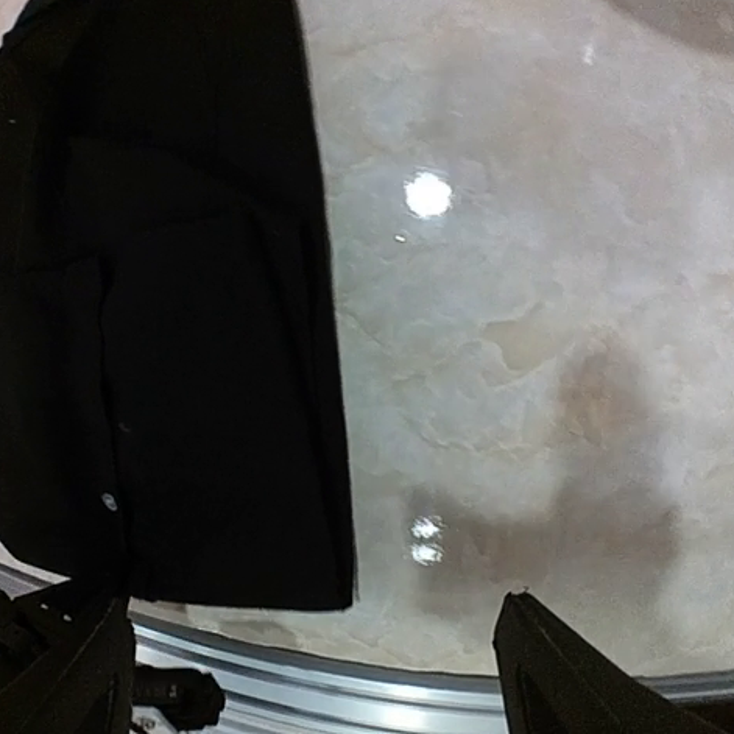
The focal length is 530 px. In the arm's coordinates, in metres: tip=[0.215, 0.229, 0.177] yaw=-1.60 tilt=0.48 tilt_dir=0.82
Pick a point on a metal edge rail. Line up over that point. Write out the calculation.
Metal edge rail: pixel (281, 691)
Spot straight below the gripper: (439, 425)
Offset right in the picture ≈ -0.092 m
Offset up in the picture ≈ -0.194 m
Picture right, in the arm's axes = (cos(yaw), sin(yaw)) = (cos(-1.60), sin(-1.60)) = (-0.029, -1.000)
Picture up, in the arm's axes = (-sin(yaw), cos(yaw)) = (1.000, -0.029)
Move = offset right × picture right + offset up × picture up = -0.092 × (-0.029, -1.000) + (-0.194) × (1.000, -0.029) = (-0.191, 0.098) m
New position = tip + move = (0.215, 0.229) + (-0.191, 0.098) = (0.024, 0.327) m
Distance to move = √((-0.191)² + 0.098²) = 0.215 m
Already lined up (within 0.02 m)? 0.215 ≥ 0.02, so no
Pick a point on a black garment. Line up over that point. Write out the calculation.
Black garment: pixel (148, 312)
Spot straight below the gripper: (439, 425)
Offset right in the picture ≈ -0.147 m
Offset up in the picture ≈ 0.056 m
Picture right, in the arm's axes = (cos(yaw), sin(yaw)) = (cos(-1.60), sin(-1.60)) = (-0.029, -1.000)
Picture up, in the arm's axes = (-sin(yaw), cos(yaw)) = (1.000, -0.029)
Move = offset right × picture right + offset up × picture up = -0.147 × (-0.029, -1.000) + 0.056 × (1.000, -0.029) = (0.060, 0.145) m
New position = tip + move = (0.215, 0.229) + (0.060, 0.145) = (0.275, 0.374) m
Distance to move = √(0.060² + 0.145²) = 0.157 m
Already lined up (within 0.02 m)? 0.157 ≥ 0.02, so no
